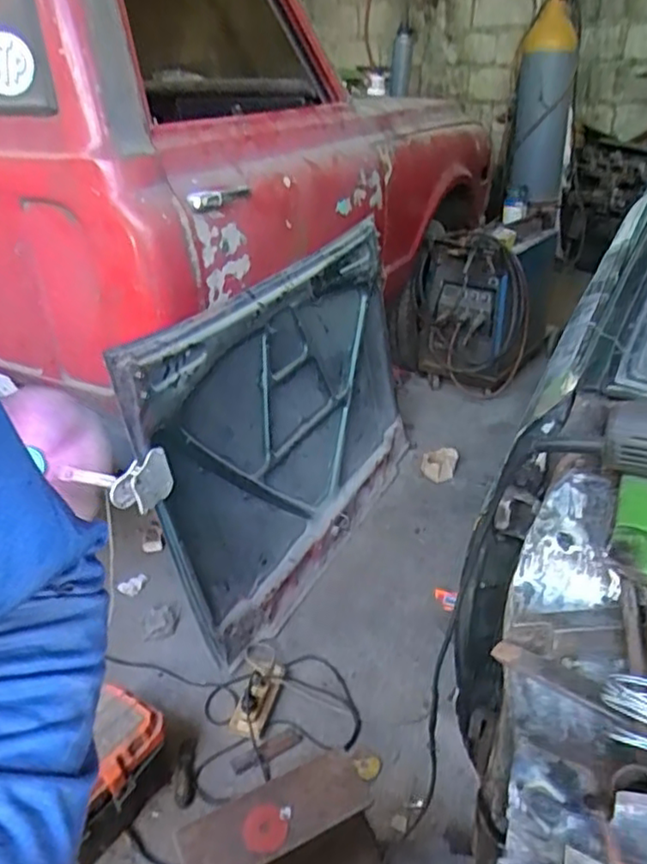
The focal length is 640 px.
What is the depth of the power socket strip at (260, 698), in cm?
154.8
